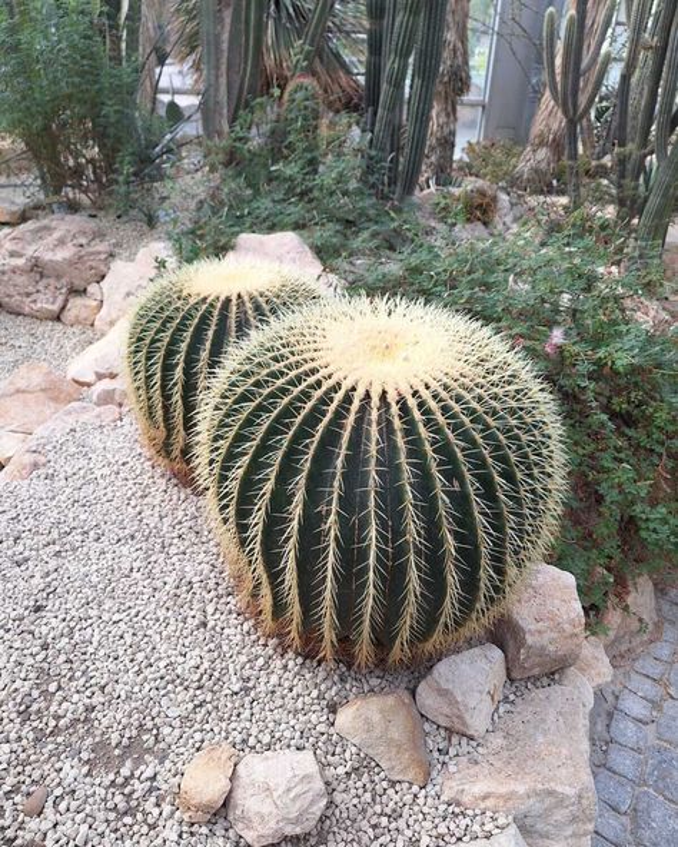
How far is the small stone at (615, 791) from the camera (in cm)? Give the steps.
Edge pixels: (595, 778), (631, 802)
True size: about 12.4 cm
Apparent size = sqrt((631 - 595)^2 + (802 - 778)^2) = 43 px
Focal length: about 720 px
Depth = focal length * true size / apparent size = 720 * 12.4 / 43 = 207.6 cm
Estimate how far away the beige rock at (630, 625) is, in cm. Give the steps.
Edge pixels: (630, 580), (630, 657)
True size: about 28.2 cm
Apparent size = 657 - 580 = 77 px
Depth = focal length * true size / apparent size = 720 * 28.2 / 77 = 263.7 cm
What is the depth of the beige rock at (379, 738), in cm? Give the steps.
Edge pixels: (397, 689), (397, 781)
True size: about 22.1 cm
Apparent size = 781 - 689 = 92 px
Depth = focal length * true size / apparent size = 720 * 22.1 / 92 = 173.0 cm
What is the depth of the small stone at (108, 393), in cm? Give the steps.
Edge pixels: (89, 392), (126, 392)
True size: about 16.9 cm
Apparent size = 126 - 89 = 37 px
Depth = focal length * true size / apparent size = 720 * 16.9 / 37 = 328.9 cm
